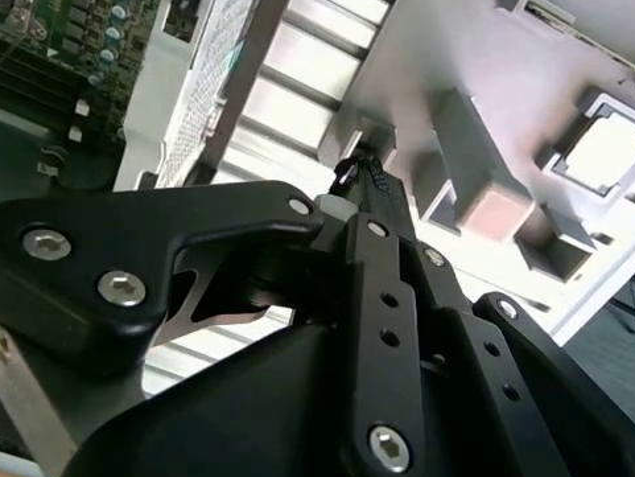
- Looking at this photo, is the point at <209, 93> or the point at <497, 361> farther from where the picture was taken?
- The point at <209, 93>.
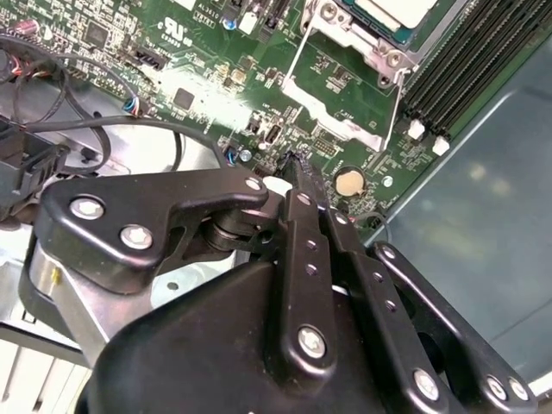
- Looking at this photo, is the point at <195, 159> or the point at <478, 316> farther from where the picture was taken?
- The point at <195, 159>.
